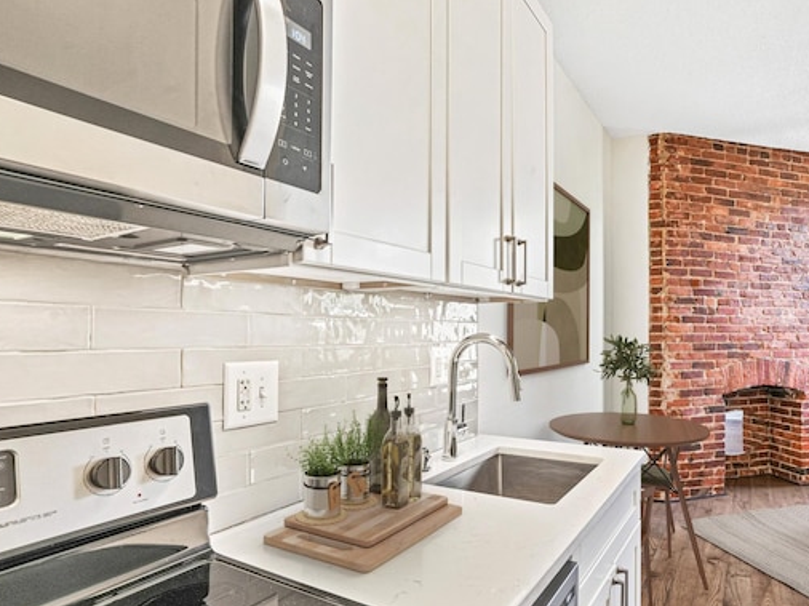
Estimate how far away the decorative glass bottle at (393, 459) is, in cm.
112.7
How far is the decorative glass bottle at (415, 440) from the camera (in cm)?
117.2
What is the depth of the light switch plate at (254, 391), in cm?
109.5
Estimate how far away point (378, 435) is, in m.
1.195
